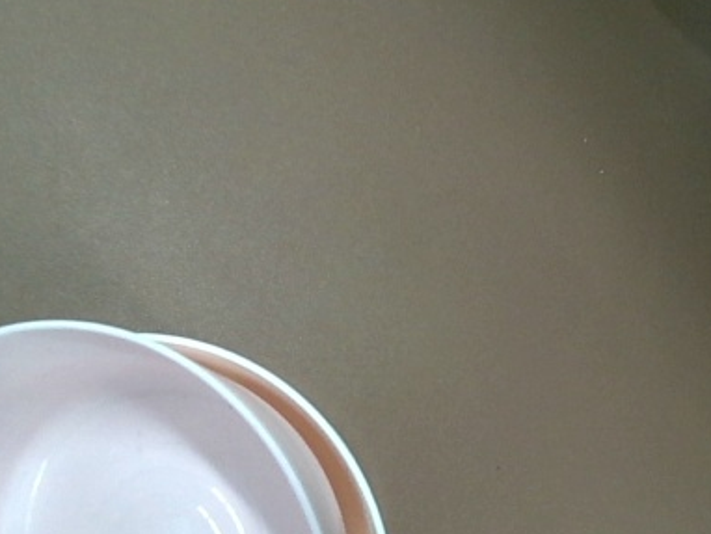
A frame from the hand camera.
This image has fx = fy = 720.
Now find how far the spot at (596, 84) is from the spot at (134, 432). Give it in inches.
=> 8.9
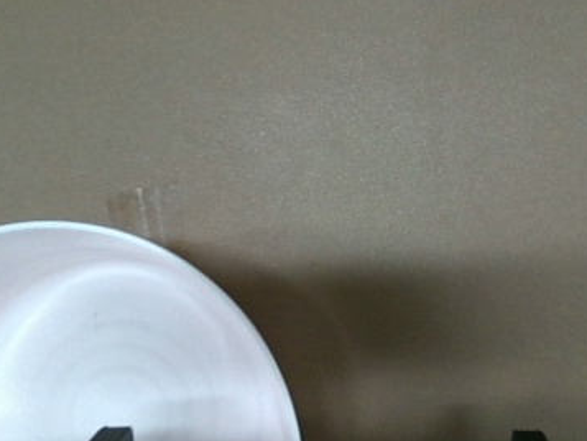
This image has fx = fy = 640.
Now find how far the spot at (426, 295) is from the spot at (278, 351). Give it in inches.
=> 1.9
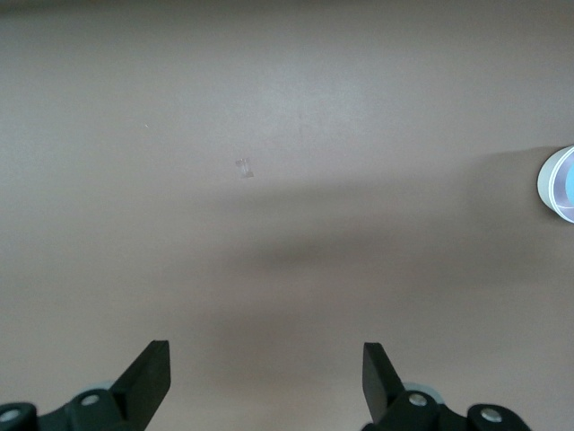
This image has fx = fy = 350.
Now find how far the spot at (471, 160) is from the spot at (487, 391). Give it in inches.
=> 15.5
